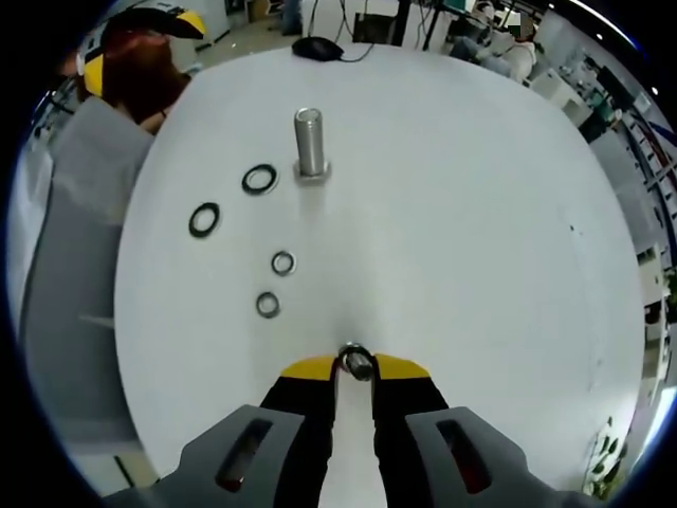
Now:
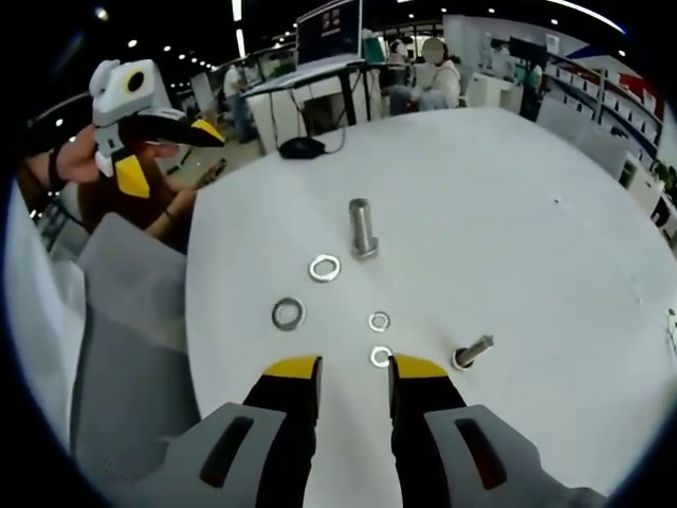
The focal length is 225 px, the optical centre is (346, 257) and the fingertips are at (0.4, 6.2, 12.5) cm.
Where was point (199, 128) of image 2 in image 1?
[184, 20]
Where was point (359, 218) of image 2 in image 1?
[304, 133]
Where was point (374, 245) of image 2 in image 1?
[324, 170]
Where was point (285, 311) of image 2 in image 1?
[203, 217]
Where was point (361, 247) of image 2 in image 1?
[304, 167]
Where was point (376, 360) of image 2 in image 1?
[262, 307]
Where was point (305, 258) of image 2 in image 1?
[247, 162]
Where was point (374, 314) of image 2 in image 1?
[280, 254]
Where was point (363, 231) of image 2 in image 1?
[309, 149]
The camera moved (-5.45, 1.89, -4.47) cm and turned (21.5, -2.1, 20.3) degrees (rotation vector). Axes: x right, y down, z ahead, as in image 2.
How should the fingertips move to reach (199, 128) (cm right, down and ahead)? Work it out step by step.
Match in image 1: (184, 20)
Lens distortion: too large to triangulate
Depth ≈ 17.2 cm
Right of the camera ≈ -15.8 cm
Down from the camera ≈ -13.8 cm
Offset = (right, down, depth) - fingertips = (-15.8, -13.8, 17.2) - (0.4, 6.2, 12.5) = (-16.2, -20.0, 4.7) cm
Between the fingers? no
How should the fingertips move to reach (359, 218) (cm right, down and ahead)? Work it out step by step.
Match in image 1: (304, 133)
Lens distortion: too large to triangulate
Depth ≈ 20.2 cm
Right of the camera = (x - centre x) × depth / focal length = (359 - 346) × 20.2 / 225 = 1.2 cm
Down from the camera = (y - centre y) × depth / focal length = (218 - 257) × 20.2 / 225 = -3.5 cm
Offset = (right, down, depth) - fingertips = (1.2, -3.5, 20.2) - (0.4, 6.2, 12.5) = (0.8, -9.7, 7.7) cm
Between the fingers? no
